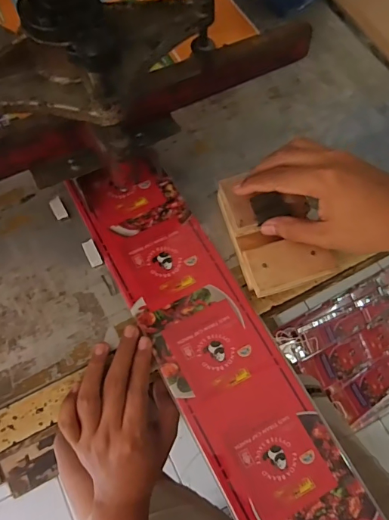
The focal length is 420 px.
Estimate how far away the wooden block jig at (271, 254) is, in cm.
41.7
